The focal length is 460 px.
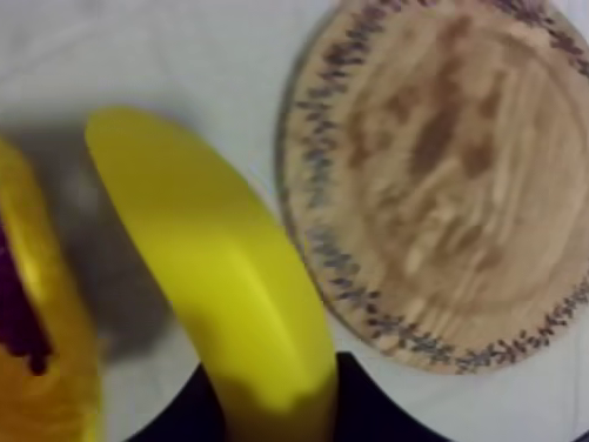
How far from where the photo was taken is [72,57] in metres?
0.28

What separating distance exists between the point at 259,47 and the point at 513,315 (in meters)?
0.29

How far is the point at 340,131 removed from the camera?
310mm

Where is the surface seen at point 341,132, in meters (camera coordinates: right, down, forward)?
(0.033, -0.061, 0.310)

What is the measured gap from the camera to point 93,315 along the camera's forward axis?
312 millimetres

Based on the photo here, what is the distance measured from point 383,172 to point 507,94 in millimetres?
125

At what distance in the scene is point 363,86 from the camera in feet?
1.01

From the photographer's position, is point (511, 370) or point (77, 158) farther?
point (511, 370)

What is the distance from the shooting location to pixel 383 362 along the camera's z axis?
13.46 inches

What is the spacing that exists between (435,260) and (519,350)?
12.2cm

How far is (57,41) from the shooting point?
282 mm

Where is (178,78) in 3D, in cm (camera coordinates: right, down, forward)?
(-8.0, -10.0, 29.8)

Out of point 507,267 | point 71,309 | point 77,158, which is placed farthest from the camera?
point 507,267

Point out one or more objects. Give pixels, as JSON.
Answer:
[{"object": "banana", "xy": [213, 283]}]

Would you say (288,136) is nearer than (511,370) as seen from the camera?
Yes

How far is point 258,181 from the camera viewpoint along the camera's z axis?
0.31 m

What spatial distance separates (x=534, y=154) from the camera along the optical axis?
0.33 m

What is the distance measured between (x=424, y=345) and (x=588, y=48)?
0.30 metres
